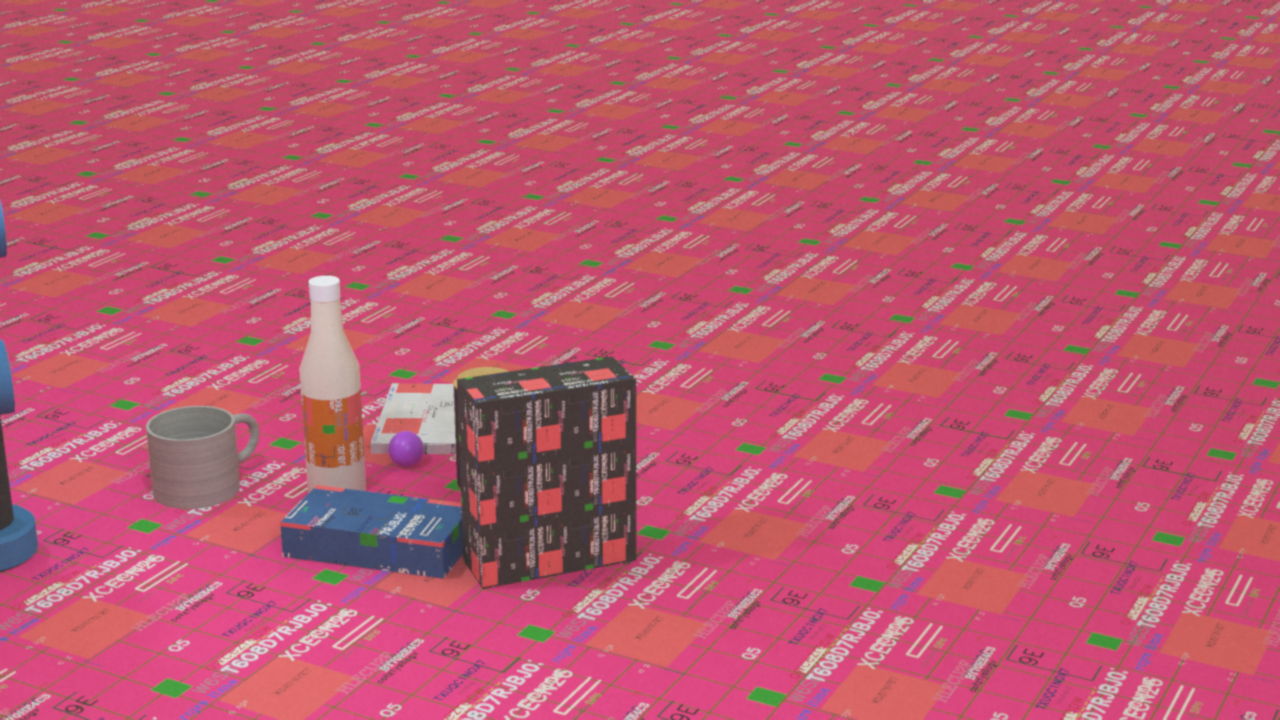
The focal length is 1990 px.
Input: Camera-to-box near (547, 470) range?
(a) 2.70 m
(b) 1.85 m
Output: b
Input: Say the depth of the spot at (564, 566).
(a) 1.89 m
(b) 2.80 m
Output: a
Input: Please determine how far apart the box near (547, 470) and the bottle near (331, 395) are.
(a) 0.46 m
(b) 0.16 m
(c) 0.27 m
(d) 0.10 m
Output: c
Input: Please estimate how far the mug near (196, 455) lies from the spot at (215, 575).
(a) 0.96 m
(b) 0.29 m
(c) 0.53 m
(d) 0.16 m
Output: d
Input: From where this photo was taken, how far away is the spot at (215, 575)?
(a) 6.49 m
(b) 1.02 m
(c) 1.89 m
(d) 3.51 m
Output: c
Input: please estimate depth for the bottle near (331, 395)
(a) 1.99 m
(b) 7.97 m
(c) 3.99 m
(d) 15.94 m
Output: a
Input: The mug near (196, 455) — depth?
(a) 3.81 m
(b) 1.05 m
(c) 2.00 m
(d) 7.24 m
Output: c
